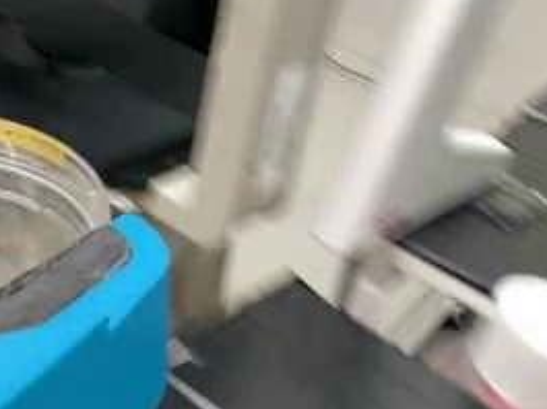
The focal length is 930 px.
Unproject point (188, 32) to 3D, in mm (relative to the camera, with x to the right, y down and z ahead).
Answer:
(-118, -239, 1277)

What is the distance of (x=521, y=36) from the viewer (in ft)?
3.443

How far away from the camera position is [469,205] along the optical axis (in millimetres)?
451

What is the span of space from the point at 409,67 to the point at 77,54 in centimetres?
16.2

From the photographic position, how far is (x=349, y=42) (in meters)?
1.190

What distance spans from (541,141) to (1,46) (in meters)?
0.328

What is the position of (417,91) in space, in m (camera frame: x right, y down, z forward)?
(0.053, -0.042, 0.343)

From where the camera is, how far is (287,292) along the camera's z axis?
0.340 metres

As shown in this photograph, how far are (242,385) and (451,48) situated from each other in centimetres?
14.5

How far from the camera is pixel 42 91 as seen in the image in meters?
0.380

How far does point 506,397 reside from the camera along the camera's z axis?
0.315 meters

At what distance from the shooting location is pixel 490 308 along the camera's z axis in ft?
1.224

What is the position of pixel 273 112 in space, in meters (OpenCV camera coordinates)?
(0.000, -0.033, 0.328)

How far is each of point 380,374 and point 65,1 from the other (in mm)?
278

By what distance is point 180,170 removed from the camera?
375 mm

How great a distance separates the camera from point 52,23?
1.474ft

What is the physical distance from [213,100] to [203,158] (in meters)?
0.023

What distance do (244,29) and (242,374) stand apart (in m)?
0.111
